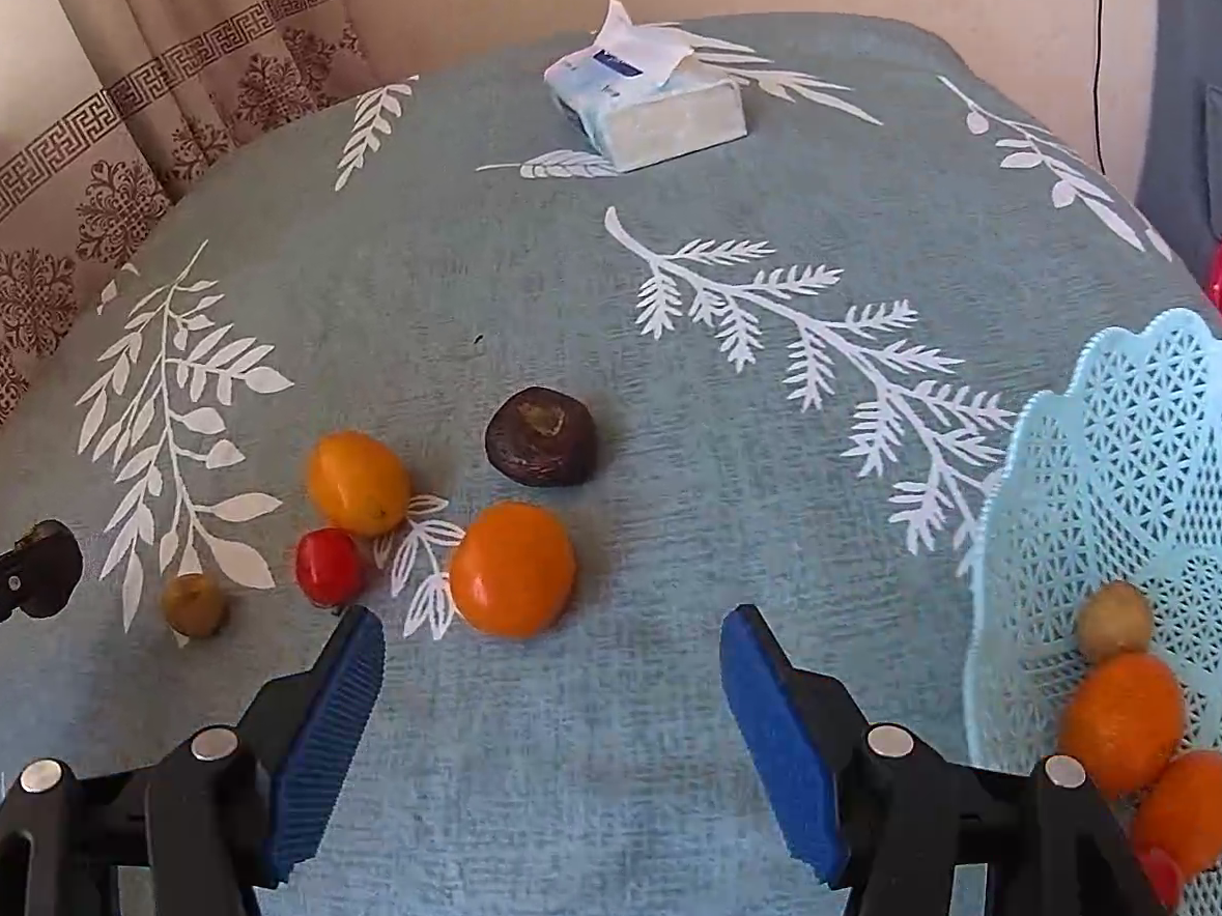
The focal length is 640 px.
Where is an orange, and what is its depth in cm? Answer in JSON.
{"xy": [515, 561], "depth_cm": 18.6}
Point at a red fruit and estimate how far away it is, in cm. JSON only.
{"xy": [325, 555], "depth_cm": 21.4}
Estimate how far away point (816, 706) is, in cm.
8.3
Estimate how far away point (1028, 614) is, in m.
0.131
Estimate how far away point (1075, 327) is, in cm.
20.2
